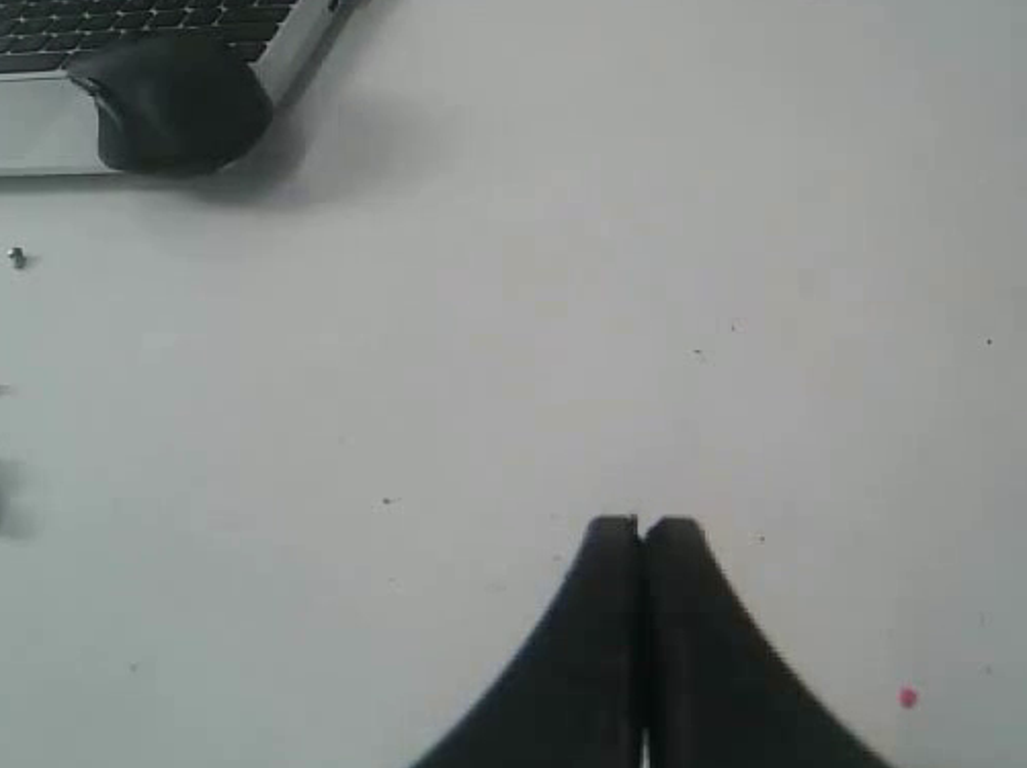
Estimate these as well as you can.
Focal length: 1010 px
Is the measured width of the black mouse below 10 cm?
yes
Horizontal centring check: should the black mouse move left or right, with the camera held still?
right
